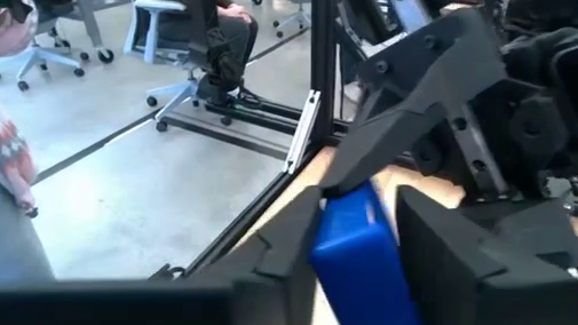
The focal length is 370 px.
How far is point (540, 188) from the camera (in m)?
0.154
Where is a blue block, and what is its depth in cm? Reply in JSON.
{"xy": [354, 259], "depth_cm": 7.9}
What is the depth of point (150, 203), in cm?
181.6
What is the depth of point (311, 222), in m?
0.083
